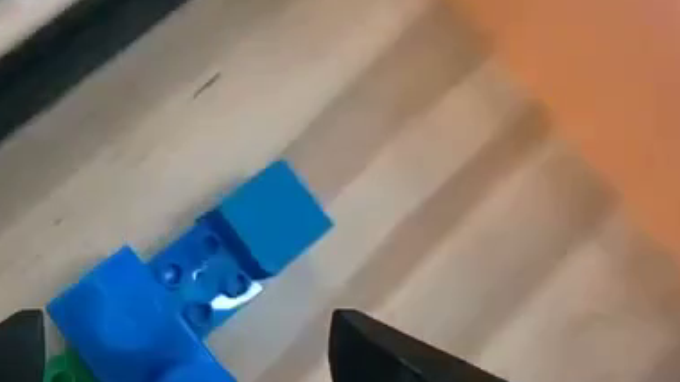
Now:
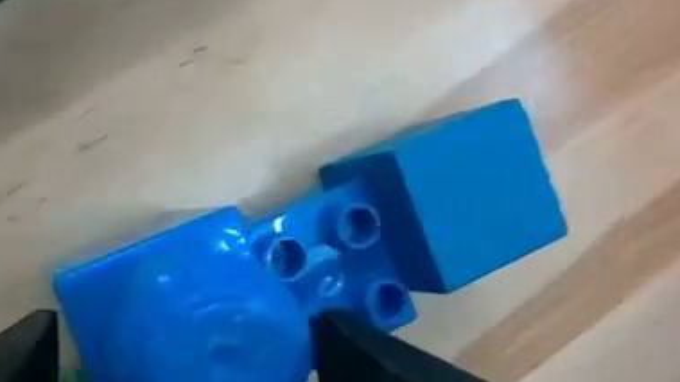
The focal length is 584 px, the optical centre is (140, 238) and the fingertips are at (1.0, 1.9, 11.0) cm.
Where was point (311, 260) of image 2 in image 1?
[185, 272]
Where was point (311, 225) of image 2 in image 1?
[182, 251]
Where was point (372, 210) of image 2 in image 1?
[215, 235]
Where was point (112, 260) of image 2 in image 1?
[75, 280]
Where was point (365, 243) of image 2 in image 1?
[215, 253]
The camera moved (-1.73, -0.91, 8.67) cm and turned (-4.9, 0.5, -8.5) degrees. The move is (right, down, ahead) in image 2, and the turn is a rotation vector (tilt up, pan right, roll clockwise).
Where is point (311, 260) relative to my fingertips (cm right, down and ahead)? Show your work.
Match in image 1: (185, 272)
Lens distortion: small
Without the rotation = (185, 272) rotated by (4.9, -0.5, 8.5) degrees = (178, 228)
Disparity in x = 178 - 311 = -133 px
Pixels from centre = 178 - 140 = 38 px
Depth = (focal length * move right - pixels from centre * move ahead) / disparity = (584 * (-1.73) - 38 * 8.67) / (-133) = (-1010.32 - 329.46) / (-133) = -1339.78 / (-133) = 10.1 cm
Right of the camera = (x - centre x) * depth / focal length = (311 - 140) * 10.1 / 584 = 3.0 cm
Down from the camera = (y - centre y) * depth / focal length = (260 - 238) * 10.1 / 584 = 0.4 cm
From the fingertips = (right, down, depth) - fingertips = (3.0, 0.4, 10.1) - (1.0, 1.9, 11.0) = (2.0, -1.5, -0.9) cm
Between the fingers? maybe
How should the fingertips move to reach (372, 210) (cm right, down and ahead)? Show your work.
Match in image 1: (215, 235)
Lens distortion: small
Without the rotation = (215, 235) rotated by (4.9, -0.5, 8.5) degrees = (213, 196)
Disparity in x = 213 - 372 = -159 px
Pixels from centre = 213 - 140 = 73 px
Depth = (focal length * move right - pixels from centre * move ahead) / disparity = (584 * (-1.73) - 73 * 8.67) / (-159) = (-1010.32 - 632.91) / (-159) = -1643.23 / (-159) = 10.3 cm
Right of the camera = (x - centre x) * depth / focal length = (372 - 140) * 10.3 / 584 = 4.1 cm
Down from the camera = (y - centre y) * depth / focal length = (210 - 238) * 10.3 / 584 = -0.5 cm
From the fingertips = (right, down, depth) - fingertips = (4.1, -0.5, 10.3) - (1.0, 1.9, 11.0) = (3.1, -2.4, -0.7) cm
Between the fingers? no
